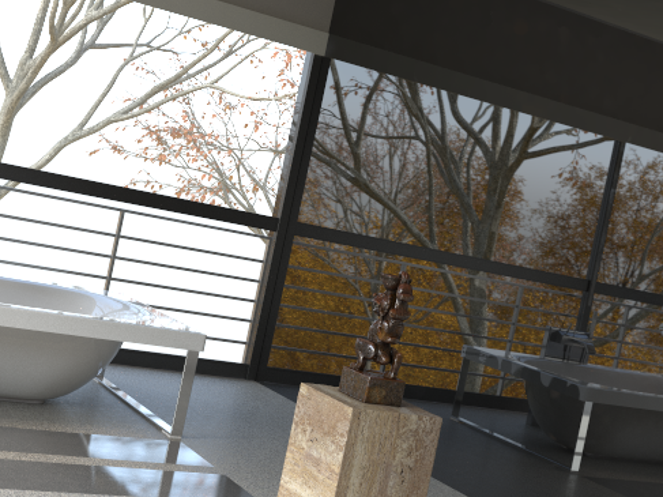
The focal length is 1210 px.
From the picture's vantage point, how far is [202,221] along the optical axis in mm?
9648

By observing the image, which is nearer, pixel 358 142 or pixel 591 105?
pixel 591 105

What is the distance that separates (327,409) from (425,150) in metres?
3.45

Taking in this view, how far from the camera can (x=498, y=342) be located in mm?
5697

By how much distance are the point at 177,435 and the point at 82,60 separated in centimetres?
409

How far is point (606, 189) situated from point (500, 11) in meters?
1.42

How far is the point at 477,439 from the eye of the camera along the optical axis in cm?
572

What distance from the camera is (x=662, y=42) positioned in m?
5.02

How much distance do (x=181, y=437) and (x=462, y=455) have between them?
52.8 inches

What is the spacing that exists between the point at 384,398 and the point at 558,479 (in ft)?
6.69

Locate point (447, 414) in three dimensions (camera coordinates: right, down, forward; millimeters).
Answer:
(576, 826, 5982)

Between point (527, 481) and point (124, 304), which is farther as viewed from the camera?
point (124, 304)

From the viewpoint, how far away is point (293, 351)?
7606 mm

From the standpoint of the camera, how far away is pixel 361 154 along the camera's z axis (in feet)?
23.8

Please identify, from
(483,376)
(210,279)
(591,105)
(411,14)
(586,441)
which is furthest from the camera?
(210,279)

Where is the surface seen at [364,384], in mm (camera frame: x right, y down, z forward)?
(92, 378, 3359)

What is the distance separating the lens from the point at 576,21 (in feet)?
18.3

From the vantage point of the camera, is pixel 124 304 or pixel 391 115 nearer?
pixel 124 304

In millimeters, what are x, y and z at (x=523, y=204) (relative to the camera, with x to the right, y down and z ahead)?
(916, -208, 5708)

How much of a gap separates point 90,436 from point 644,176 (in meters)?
2.68

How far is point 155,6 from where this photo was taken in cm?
741

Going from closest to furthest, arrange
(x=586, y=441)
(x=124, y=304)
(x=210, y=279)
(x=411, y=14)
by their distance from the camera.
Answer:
(x=586, y=441), (x=124, y=304), (x=411, y=14), (x=210, y=279)

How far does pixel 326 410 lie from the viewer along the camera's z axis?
334 centimetres
